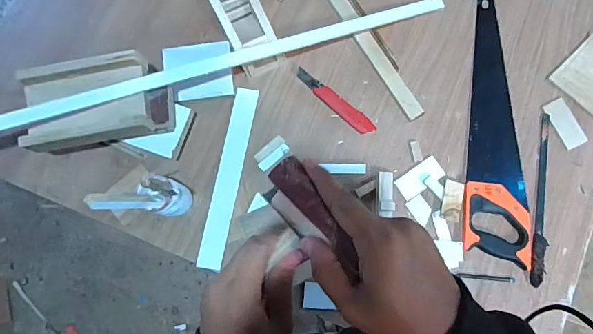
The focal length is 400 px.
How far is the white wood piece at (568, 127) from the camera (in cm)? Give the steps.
Edge pixels: (551, 101), (578, 147)
Physical span ~ 10.1 cm
Apparent span = sqrt((578 - 551)**2 + (147 - 101)**2) = 53 px
Depth = focal length * physical span / apparent span = 400 * 10.1 / 53 = 76.2 cm
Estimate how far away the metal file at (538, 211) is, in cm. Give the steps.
Edge pixels: (548, 114), (537, 288)
Physical span ~ 31.3 cm
Apparent span = sqrt((548 - 537)**2 + (288 - 114)**2) = 174 px
Depth = focal length * physical span / apparent span = 400 * 31.3 / 174 = 72.0 cm
